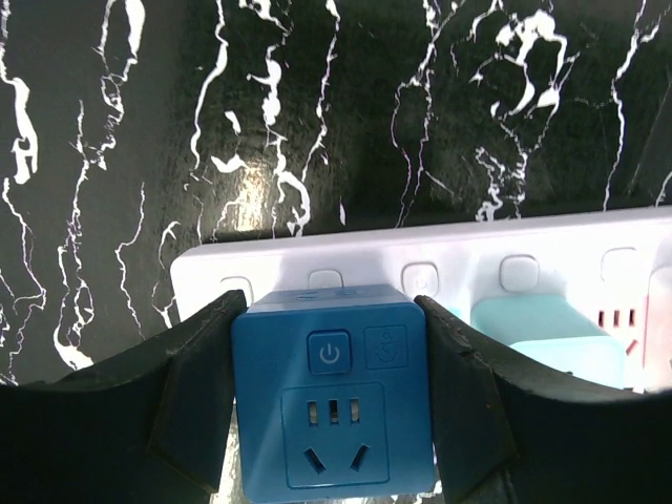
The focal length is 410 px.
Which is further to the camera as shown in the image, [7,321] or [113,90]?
[7,321]

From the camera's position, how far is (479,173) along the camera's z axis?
0.20 metres

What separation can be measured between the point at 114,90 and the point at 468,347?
20.1cm

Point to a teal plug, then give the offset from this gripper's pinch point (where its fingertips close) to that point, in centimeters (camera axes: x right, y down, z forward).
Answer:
(541, 336), offset (7.3, 0.9, -0.8)

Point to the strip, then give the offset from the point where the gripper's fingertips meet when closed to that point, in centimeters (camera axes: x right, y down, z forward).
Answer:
(420, 263), offset (3.7, -1.6, 2.6)

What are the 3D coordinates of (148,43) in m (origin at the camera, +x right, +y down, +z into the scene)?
(-0.089, -0.100, 0.191)

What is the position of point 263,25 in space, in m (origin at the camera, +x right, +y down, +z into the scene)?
(-0.034, -0.105, 0.185)

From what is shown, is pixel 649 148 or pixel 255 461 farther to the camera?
pixel 649 148

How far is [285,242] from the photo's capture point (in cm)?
19.8

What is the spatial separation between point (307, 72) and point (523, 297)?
13.9 centimetres

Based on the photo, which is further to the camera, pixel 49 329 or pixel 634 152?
pixel 49 329

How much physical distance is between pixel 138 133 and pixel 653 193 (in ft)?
0.82

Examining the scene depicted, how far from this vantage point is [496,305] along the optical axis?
0.555ft

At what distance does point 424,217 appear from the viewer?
20.2cm

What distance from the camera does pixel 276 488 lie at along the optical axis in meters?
0.12

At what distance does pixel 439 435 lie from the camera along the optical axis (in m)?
0.12

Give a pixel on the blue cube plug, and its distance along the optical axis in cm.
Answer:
(331,403), 12.0 cm

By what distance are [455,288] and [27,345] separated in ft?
0.81

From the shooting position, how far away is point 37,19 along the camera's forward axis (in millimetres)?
193

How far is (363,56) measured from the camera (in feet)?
0.61
